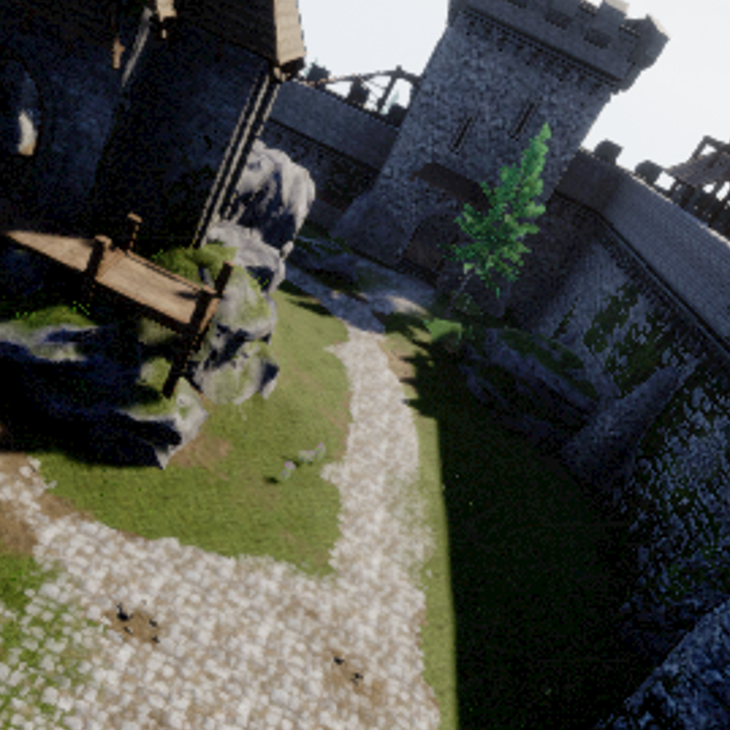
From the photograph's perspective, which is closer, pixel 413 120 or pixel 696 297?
pixel 696 297

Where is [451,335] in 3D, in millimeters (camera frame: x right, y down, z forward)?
(4170, -1188, 48439)

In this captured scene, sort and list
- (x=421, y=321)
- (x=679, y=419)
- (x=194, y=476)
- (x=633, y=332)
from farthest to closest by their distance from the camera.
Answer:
(x=421, y=321), (x=633, y=332), (x=679, y=419), (x=194, y=476)

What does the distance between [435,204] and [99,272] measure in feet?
129

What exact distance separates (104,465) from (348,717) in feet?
30.6

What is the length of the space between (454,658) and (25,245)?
51.3ft

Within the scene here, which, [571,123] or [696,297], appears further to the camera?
[571,123]

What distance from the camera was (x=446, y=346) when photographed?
48.6 meters

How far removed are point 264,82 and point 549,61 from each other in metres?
33.5

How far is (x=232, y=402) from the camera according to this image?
93.1 ft

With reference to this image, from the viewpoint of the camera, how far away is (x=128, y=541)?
2024 centimetres

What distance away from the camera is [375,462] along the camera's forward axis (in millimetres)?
31586

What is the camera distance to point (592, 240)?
62480 millimetres

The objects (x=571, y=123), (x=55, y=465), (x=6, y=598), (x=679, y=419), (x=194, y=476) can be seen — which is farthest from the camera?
(x=571, y=123)

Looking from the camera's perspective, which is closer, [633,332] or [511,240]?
[633,332]

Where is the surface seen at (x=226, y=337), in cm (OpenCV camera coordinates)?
(-440, -78, 2764)

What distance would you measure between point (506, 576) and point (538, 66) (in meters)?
37.6

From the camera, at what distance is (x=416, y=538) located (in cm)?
2789

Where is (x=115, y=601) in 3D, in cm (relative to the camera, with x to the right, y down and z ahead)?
(-547, 512, 1803)

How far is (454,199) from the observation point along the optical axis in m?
60.0

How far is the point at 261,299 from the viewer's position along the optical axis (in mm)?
29315

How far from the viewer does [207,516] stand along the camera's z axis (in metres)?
22.9

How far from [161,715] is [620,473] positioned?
28663mm
